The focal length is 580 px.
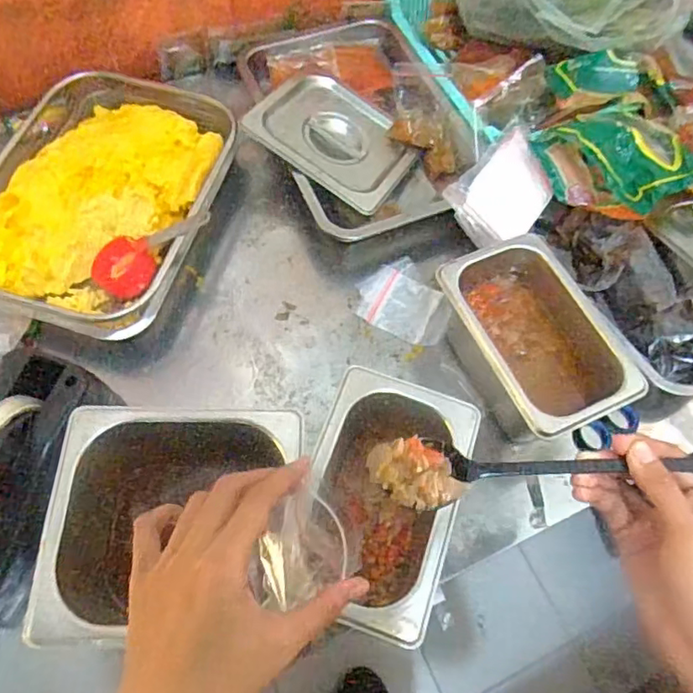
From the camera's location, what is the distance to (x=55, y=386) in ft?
1.459

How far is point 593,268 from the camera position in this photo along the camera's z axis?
0.577m

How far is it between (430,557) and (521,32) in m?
0.574

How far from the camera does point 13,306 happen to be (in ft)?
1.718

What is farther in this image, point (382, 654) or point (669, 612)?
point (382, 654)

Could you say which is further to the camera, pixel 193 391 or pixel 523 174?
pixel 523 174

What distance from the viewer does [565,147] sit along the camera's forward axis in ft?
1.992

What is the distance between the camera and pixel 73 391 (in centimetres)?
44.9

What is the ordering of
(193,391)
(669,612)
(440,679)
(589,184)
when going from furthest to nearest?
(440,679) > (589,184) > (193,391) > (669,612)

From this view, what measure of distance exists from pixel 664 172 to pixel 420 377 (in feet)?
0.997

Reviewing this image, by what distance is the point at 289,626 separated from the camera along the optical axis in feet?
0.952

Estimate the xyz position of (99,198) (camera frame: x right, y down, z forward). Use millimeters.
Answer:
(-247, -148, 579)

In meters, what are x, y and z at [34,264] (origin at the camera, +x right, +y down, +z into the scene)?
(-0.293, -0.077, 0.544)

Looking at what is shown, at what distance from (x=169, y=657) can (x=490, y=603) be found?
3.789 ft

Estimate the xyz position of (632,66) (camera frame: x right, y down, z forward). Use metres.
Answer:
(0.293, -0.287, 0.595)

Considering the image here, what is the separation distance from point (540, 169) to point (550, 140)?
3.4 centimetres

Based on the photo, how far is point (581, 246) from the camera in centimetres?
59.0

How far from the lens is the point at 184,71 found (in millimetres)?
725

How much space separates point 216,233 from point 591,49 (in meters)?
0.442

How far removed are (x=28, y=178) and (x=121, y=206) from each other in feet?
0.316

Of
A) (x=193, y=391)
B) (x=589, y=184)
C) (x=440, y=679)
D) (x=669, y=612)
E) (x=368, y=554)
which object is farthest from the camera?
(x=440, y=679)

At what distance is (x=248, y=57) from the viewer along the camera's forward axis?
2.276 feet

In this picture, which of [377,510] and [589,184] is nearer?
[377,510]
